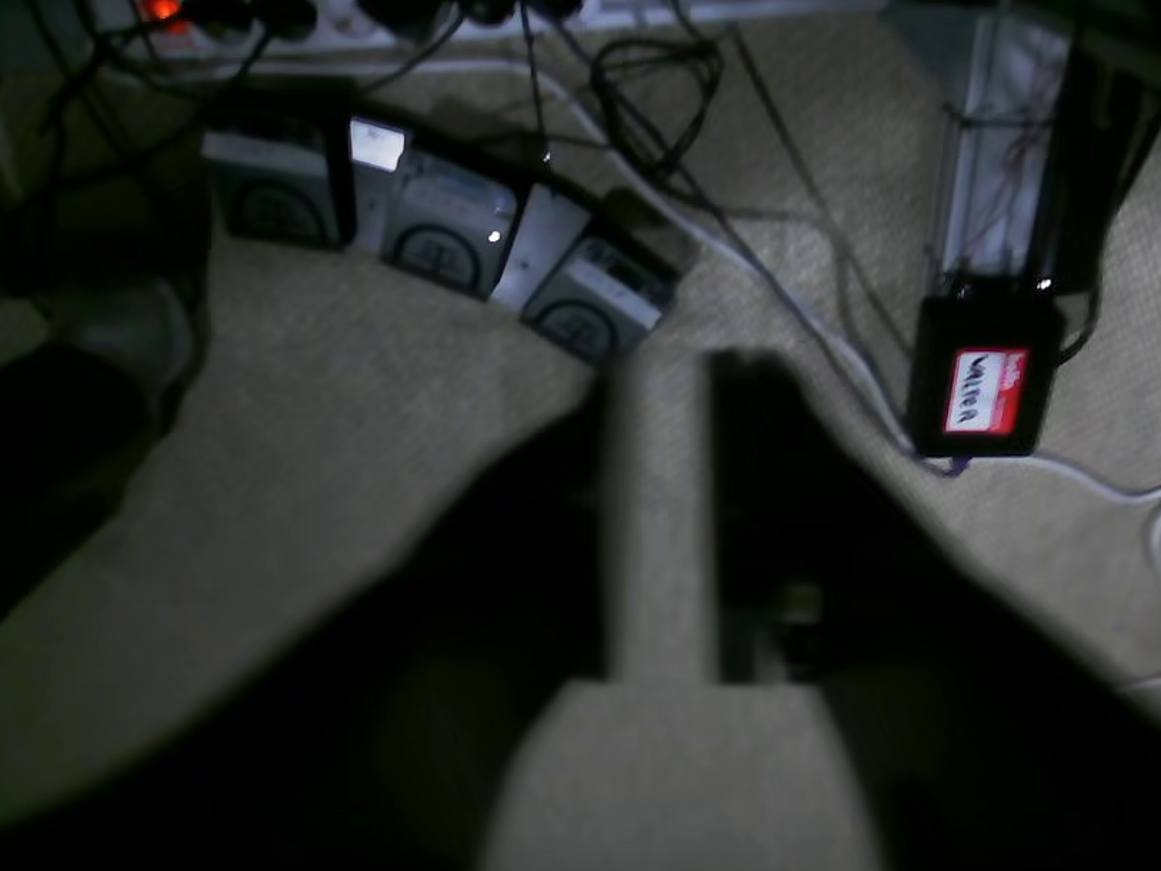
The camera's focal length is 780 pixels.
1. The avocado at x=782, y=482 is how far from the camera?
No avocado in view.
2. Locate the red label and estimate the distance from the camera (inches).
x=987, y=376, 23.0 inches
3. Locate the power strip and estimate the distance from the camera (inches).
x=326, y=0, 17.8 inches
